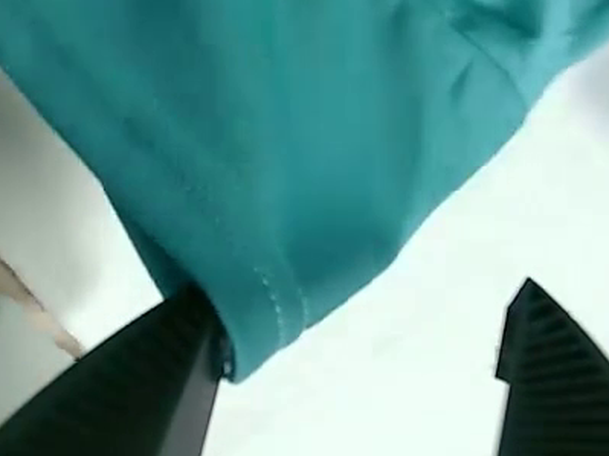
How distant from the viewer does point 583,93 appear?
0.20 metres

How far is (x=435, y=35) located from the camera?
181 mm

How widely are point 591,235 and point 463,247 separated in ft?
0.14

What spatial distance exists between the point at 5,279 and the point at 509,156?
148mm

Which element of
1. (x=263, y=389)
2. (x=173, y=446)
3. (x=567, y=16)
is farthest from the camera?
(x=263, y=389)

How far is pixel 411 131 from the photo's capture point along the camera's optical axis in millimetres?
184

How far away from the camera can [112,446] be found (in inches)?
3.43

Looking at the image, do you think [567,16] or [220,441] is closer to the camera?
[567,16]

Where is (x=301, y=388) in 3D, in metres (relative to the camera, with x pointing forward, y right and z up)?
(0.223, -0.001, -0.051)

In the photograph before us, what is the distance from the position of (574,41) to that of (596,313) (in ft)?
0.30

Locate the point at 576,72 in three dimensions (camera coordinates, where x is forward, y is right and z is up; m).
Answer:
(0.197, 0.078, 0.045)

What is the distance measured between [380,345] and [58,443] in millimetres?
147

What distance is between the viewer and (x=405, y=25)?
0.18 metres

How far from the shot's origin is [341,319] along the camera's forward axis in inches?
8.54

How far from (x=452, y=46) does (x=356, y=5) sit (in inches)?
1.10

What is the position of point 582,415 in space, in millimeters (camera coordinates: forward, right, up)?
(92, 36, -24)

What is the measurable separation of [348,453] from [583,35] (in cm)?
15.0

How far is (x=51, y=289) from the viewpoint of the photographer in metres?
0.20

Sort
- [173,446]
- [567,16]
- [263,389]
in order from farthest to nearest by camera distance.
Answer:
[263,389] > [567,16] > [173,446]

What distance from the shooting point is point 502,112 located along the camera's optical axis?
188mm

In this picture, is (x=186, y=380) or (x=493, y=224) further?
(x=493, y=224)

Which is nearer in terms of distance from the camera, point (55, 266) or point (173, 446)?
point (173, 446)

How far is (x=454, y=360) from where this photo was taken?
22.9 cm
